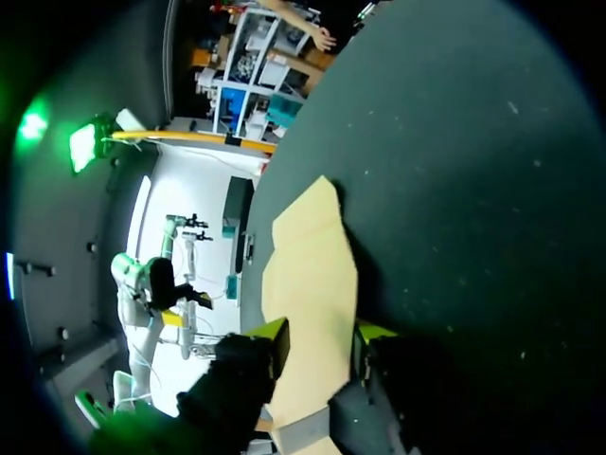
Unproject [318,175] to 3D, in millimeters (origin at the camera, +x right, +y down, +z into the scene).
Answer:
(1, -70, 196)

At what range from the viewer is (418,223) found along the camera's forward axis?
8.4 cm

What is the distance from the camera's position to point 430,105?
75mm

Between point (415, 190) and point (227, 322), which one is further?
point (227, 322)

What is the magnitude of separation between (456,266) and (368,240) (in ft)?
0.193

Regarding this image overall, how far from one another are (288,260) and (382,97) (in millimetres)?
193

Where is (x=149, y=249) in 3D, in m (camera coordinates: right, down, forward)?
(-2.695, 0.094, 2.332)

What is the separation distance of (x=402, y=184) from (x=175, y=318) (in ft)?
1.163

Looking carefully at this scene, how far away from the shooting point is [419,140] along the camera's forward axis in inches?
3.30

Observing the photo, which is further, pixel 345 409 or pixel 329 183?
pixel 329 183

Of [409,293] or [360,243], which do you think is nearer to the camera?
[409,293]

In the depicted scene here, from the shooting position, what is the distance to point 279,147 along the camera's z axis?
420 millimetres

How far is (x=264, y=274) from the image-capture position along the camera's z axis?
31.4 cm

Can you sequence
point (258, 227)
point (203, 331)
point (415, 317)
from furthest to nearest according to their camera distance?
point (203, 331), point (258, 227), point (415, 317)

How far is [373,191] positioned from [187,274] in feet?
7.904

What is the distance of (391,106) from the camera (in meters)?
0.103

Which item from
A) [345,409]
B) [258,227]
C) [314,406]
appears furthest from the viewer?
[258,227]

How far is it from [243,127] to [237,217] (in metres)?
2.429

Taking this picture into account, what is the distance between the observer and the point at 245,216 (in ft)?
4.354

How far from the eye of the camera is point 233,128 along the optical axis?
2732 millimetres

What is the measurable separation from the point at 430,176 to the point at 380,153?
4.5 cm

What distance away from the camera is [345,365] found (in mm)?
110

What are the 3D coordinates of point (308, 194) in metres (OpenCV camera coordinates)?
(-0.009, -0.050, 0.200)
